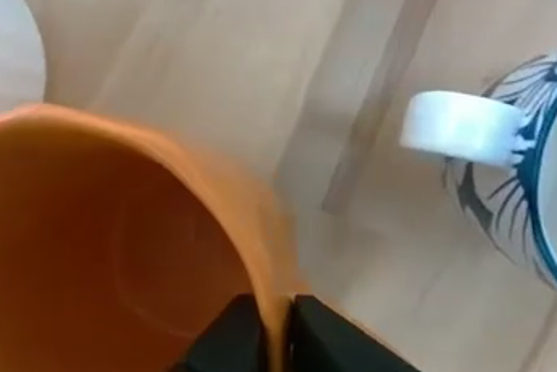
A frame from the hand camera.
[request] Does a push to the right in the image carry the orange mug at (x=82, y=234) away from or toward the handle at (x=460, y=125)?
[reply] toward
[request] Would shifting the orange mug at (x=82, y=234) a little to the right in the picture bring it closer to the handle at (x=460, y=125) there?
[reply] yes
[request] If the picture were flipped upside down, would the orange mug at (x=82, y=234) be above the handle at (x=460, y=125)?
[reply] yes
